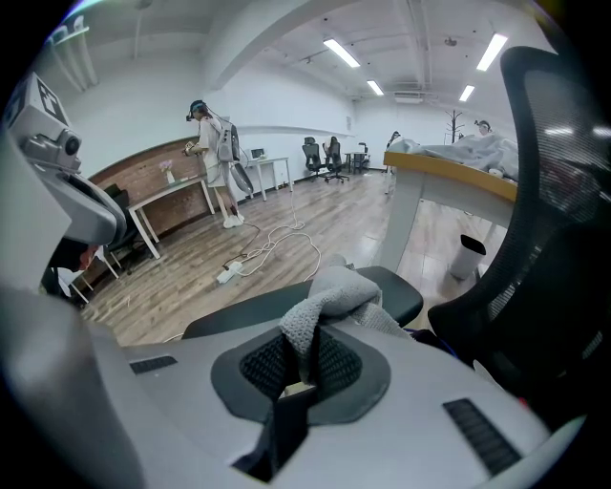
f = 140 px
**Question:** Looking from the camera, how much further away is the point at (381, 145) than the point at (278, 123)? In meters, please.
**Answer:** 1.62

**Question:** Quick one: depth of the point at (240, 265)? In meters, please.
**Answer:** 1.13

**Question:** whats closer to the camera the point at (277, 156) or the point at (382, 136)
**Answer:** point at (277, 156)

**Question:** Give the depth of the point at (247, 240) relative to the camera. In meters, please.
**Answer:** 1.49

